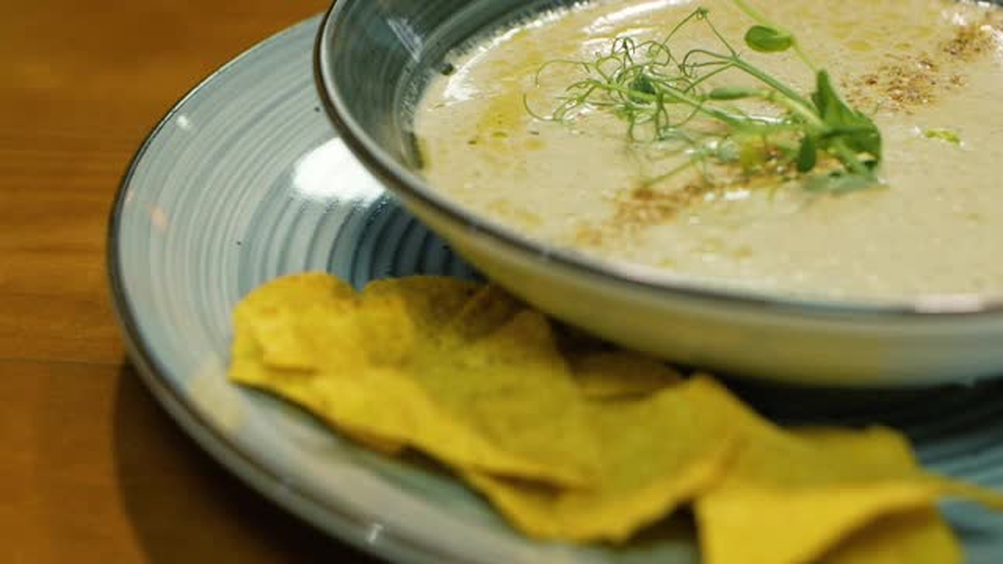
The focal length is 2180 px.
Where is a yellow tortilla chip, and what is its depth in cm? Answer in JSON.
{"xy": [416, 375], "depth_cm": 43.6}
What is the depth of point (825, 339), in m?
0.41
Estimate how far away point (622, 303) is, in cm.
41.7
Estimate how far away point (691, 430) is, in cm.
41.3
